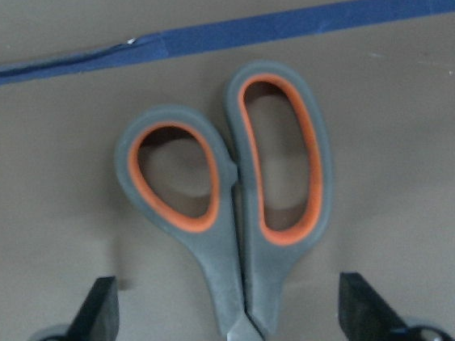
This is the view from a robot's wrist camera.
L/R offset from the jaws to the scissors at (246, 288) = 0.7 cm right
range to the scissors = 14.6 cm
